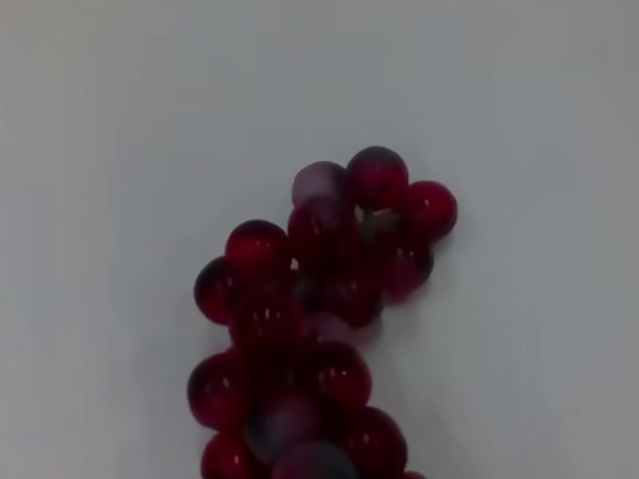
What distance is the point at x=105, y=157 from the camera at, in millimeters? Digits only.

305

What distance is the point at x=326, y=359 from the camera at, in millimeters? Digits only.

218

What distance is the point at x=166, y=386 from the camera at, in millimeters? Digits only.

256

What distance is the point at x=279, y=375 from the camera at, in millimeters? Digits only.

219

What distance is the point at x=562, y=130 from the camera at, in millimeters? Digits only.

302

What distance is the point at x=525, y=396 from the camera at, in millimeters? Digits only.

250

